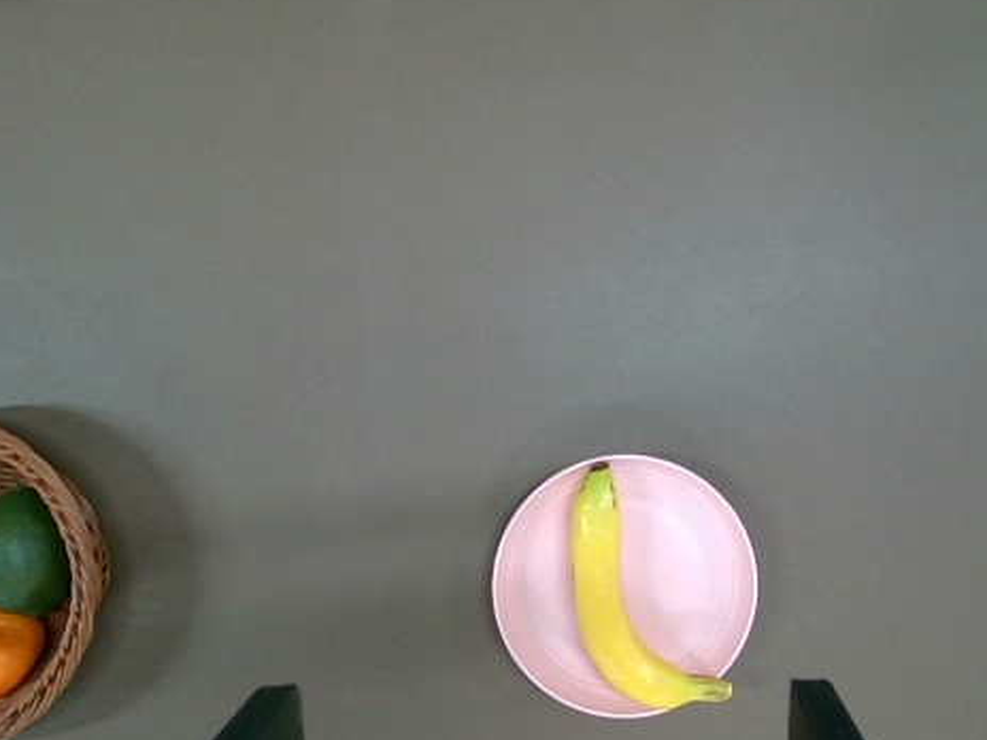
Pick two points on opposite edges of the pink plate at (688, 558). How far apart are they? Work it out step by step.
True size ≈ 19.8 cm
Edges: (509, 652), (737, 515)
Apparent size = sqrt((737 - 509)^2 + (652 - 515)^2) = 266 px
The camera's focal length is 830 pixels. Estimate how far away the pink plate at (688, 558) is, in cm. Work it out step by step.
Depth = focal length * true size / apparent size = 830 * 19.8 / 266 = 61.8 cm
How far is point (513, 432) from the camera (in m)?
0.629
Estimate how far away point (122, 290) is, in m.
0.622
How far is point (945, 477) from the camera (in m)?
0.634
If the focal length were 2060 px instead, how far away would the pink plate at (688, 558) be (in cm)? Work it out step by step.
Depth = focal length * true size / apparent size = 2060 * 19.8 / 266 = 153.3 cm
